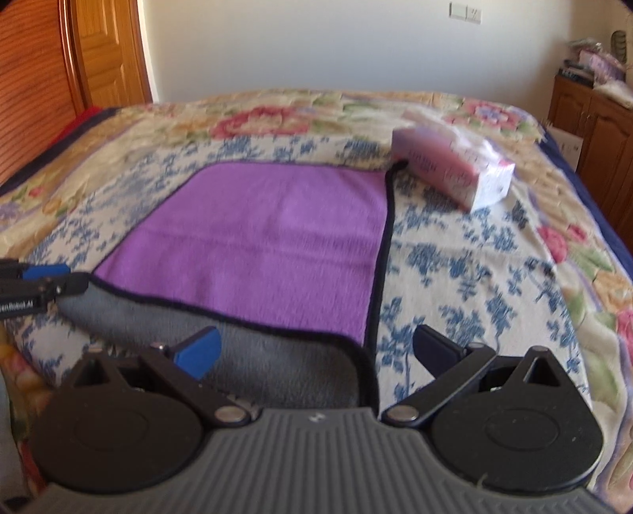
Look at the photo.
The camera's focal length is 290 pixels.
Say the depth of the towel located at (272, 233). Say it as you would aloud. Twenty-eight centimetres.
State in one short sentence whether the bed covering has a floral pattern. Yes, the bed covering has a floral pattern.
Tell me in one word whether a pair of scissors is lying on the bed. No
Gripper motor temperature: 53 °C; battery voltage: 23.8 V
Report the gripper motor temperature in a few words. 53 °C
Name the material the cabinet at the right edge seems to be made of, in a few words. Brown wood
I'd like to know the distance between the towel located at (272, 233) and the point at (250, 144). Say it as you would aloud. Twenty-eight centimetres.
